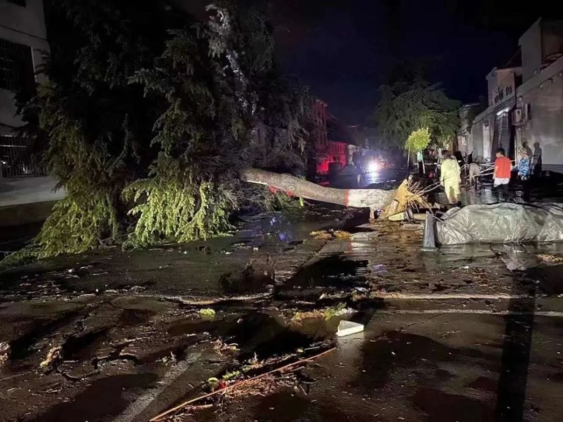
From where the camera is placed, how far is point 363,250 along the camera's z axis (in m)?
8.46

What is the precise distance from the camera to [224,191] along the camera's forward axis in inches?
453

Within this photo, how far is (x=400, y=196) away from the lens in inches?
429

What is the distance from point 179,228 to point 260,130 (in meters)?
4.86

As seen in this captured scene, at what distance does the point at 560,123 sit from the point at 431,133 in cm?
1996

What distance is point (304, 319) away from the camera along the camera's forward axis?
4.94 meters

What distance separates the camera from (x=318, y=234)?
10.5m

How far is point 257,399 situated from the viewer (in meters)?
3.33

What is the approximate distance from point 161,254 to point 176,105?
133 inches

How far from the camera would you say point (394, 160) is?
4797 centimetres

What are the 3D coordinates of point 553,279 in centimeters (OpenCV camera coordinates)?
(354, 89, 577)

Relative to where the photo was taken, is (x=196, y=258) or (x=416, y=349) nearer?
(x=416, y=349)

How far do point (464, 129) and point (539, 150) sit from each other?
21.7 meters

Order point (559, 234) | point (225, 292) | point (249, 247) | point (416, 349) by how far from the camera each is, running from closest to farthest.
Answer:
point (416, 349) < point (225, 292) < point (559, 234) < point (249, 247)

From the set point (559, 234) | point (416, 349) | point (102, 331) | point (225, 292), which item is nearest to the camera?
point (416, 349)

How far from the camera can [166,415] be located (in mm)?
3211

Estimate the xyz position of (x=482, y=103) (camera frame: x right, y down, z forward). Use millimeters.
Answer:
(16365, -8720, 36062)

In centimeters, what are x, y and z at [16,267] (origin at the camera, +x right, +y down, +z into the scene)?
(-555, 118, 927)

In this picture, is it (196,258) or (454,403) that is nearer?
(454,403)

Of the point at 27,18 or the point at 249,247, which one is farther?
the point at 27,18

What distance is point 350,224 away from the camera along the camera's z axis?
1217 centimetres

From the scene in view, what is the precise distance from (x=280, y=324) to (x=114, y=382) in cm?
179

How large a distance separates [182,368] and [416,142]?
28401 mm
